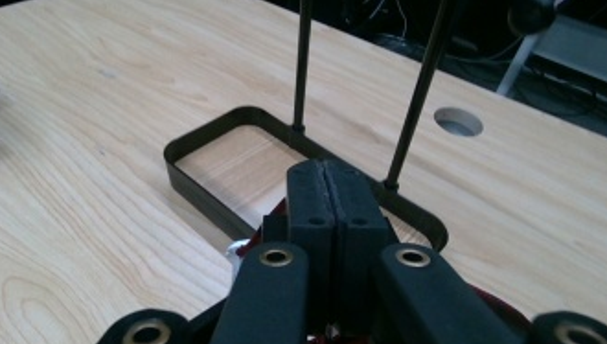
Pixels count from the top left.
Operator: Of the spot at pixel (170, 280) and the spot at pixel (159, 59), which one is farther from the camera?
Robot: The spot at pixel (159, 59) sits farther back.
Operator: Of the spot at pixel (205, 24) and the spot at pixel (214, 225), which one is farther from the camera?
Robot: The spot at pixel (205, 24) sits farther back.
Operator: Of the spot at pixel (137, 289) and the spot at pixel (155, 81), which one is farther from the camera?
Robot: The spot at pixel (155, 81) sits farther back.
